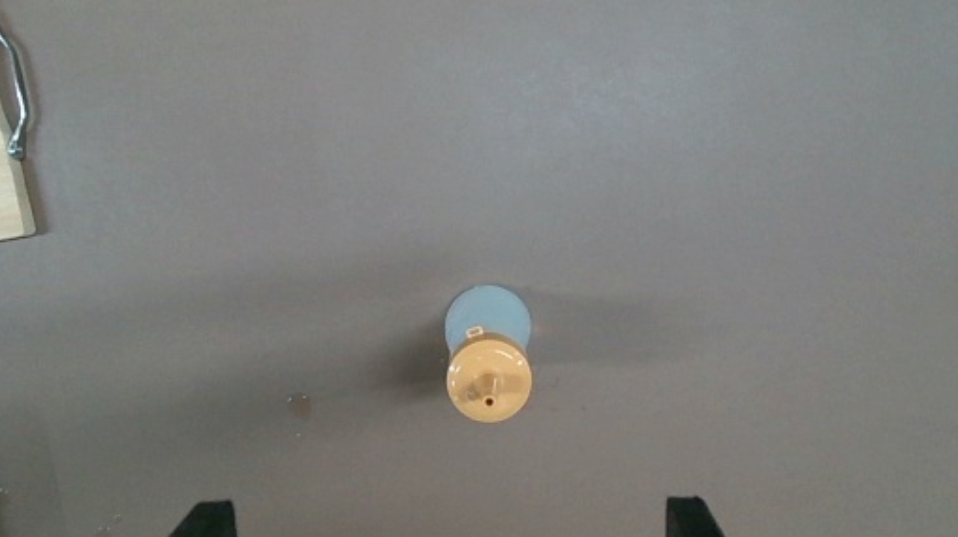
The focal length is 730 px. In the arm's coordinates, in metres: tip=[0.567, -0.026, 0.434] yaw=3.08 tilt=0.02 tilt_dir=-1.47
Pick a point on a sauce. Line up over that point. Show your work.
Sauce: at (489, 365)
Where the gripper would land: (486, 265)
Error right in the image ≈ 0.004 m
Error up in the image ≈ -0.042 m
Image right, in the arm's axes = (cos(yaw), sin(yaw)) = (cos(3.08), sin(3.08)) = (-0.998, 0.062)
Image up, in the arm's axes = (-sin(yaw), cos(yaw)) = (-0.062, -0.998)
Move = error right · image right + error up · image up = 0.004 · (-0.998, 0.062) + (-0.042) · (-0.062, -0.998) = (-0.001, 0.042) m
Target = tip + move = (0.567, -0.026) + (-0.001, 0.042) = (0.566, 0.016) m
Distance to move = √((-0.001)² + 0.042²) = 0.042 m
Lined up before the move (within 0.02 m)? 0.042 ≥ 0.02, so no
